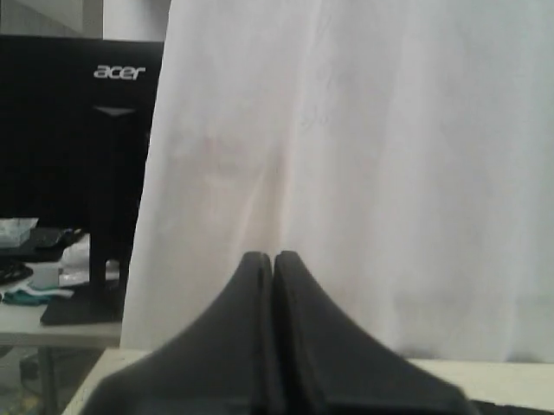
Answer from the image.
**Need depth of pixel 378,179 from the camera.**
688 millimeters.

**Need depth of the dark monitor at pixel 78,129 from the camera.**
848 millimeters.

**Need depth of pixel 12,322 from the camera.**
796 millimeters.

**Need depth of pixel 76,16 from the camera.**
1672 millimeters.

